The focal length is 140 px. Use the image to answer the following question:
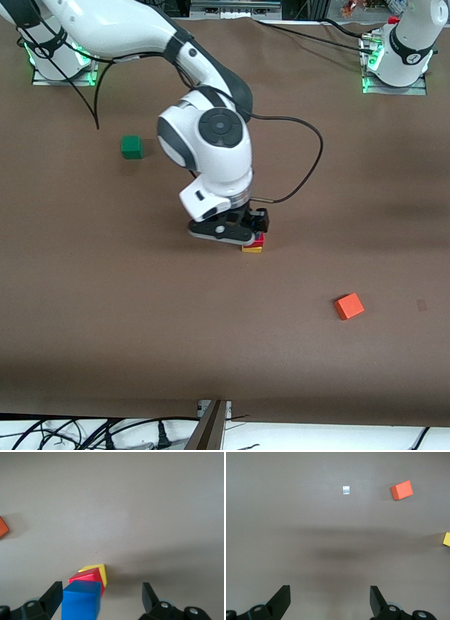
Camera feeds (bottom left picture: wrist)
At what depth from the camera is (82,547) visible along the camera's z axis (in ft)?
1.107

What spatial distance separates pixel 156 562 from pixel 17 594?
370 mm

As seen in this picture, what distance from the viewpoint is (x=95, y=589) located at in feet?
0.628

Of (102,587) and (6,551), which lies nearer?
(102,587)

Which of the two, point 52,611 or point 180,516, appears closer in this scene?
point 52,611

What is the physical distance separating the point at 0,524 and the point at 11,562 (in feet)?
0.340

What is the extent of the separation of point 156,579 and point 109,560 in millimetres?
120

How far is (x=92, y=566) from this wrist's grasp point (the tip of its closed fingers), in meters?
0.158

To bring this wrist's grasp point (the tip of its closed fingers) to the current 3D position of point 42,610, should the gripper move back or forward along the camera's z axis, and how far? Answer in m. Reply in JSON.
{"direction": "back", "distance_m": 0.062}

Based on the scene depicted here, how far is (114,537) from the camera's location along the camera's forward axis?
0.330 m

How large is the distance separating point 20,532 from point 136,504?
1.013 ft

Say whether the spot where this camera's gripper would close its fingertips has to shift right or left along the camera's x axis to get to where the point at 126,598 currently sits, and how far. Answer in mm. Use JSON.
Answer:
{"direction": "right", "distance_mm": 44}

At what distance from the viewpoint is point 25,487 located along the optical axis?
352 millimetres

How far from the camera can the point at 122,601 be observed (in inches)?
12.96

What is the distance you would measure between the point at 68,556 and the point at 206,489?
1.205ft

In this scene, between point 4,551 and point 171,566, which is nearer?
point 171,566

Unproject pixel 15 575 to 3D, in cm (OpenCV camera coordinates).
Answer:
(-25.8, 10.3, 35.5)

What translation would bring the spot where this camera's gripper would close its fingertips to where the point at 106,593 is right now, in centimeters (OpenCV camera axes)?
(-0.6, 7.9, 16.8)

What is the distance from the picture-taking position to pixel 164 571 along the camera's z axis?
0.320 m

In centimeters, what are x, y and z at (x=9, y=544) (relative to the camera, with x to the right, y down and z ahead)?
(-27.4, 2.0, 35.6)

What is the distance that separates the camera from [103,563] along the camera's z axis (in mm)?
332

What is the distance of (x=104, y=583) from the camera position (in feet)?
0.965

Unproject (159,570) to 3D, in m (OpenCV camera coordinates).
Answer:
(0.111, 0.081, 0.321)

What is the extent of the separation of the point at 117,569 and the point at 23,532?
0.264m

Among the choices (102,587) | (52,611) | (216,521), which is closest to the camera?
(52,611)

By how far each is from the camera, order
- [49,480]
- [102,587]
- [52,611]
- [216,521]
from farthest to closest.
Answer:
[49,480], [216,521], [102,587], [52,611]

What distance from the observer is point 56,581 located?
34.4 cm
